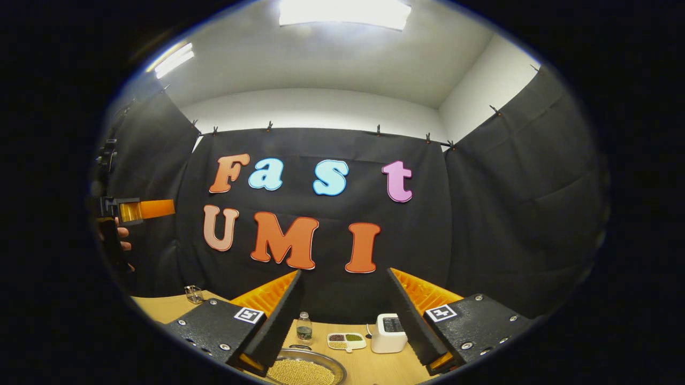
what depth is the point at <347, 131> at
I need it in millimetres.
Its depth is about 1157 mm.
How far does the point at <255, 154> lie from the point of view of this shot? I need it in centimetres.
I'd estimate 100.5 cm.
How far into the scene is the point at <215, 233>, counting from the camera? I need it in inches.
It's about 30.2 in away.
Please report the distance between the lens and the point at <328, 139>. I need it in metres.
I'd say 1.105 m.
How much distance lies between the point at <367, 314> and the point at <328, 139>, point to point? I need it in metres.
approx 1.245 m
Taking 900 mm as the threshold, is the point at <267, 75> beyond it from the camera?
yes
